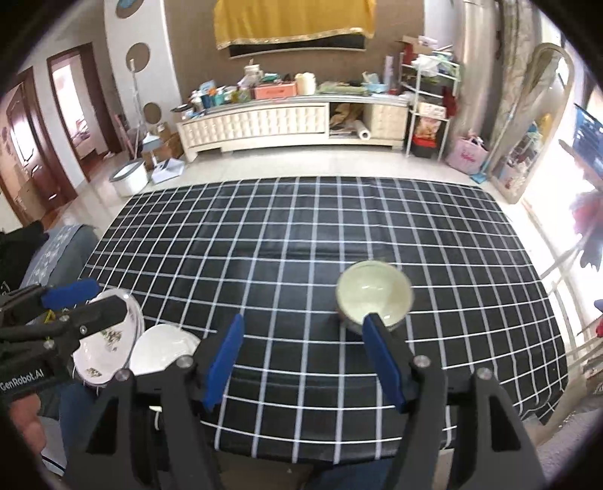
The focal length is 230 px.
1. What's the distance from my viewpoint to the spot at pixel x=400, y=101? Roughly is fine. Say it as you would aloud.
One hundred twenty-eight centimetres
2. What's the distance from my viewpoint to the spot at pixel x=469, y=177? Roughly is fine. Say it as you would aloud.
One hundred thirty-seven centimetres
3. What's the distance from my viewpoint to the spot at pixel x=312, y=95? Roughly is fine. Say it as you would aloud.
One hundred twenty-nine centimetres
